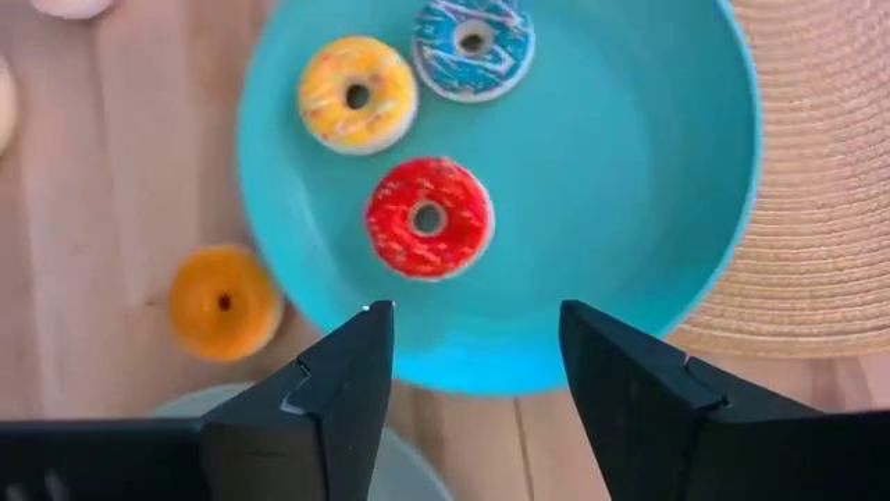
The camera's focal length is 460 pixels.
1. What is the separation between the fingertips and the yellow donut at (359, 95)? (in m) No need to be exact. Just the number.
0.12
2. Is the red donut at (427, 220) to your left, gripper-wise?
yep
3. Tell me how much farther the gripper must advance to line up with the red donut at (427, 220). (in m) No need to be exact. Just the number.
0.08
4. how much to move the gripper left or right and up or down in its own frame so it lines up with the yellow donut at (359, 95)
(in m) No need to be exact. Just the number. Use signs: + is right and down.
(-0.05, -0.05)
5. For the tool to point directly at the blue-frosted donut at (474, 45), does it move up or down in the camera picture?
up
